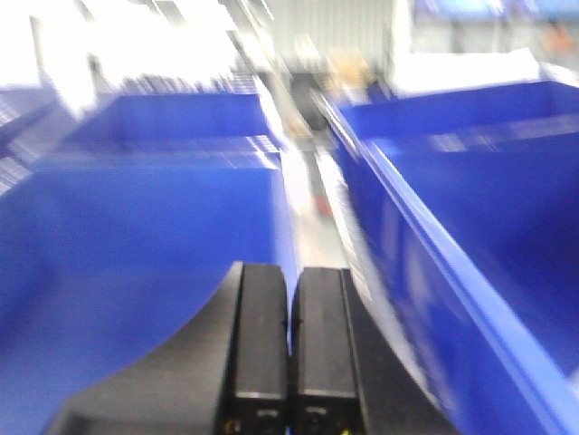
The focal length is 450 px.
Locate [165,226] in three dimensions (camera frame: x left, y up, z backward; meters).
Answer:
(0.148, -0.037, -0.580)

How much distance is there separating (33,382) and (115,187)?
231mm

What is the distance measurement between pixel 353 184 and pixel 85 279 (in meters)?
0.443

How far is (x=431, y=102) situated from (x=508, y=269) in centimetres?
40.6

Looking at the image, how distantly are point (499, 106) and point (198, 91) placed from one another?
63.1cm

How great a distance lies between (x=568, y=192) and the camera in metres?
0.622

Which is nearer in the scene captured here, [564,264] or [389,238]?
[389,238]

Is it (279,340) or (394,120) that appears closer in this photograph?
(279,340)

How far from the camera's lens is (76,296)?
559mm

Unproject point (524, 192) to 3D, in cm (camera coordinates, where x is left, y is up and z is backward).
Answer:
(-34.0, 0.7, -62.3)

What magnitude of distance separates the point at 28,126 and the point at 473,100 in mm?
863

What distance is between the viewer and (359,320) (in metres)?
0.097

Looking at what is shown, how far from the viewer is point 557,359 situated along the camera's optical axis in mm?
469

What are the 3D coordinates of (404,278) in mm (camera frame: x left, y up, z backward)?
(-143, -92, -508)

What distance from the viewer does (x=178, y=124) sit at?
1.005 m

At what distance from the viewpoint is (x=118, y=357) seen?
46.8cm

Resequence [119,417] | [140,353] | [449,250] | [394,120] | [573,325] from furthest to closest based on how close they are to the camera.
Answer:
[394,120]
[573,325]
[140,353]
[449,250]
[119,417]

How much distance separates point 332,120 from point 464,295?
0.572 m

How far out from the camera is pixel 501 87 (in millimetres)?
897

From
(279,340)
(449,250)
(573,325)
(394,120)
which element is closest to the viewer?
(279,340)

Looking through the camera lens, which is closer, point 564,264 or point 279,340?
point 279,340

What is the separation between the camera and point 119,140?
94.1cm

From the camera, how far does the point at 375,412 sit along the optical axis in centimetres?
7.0
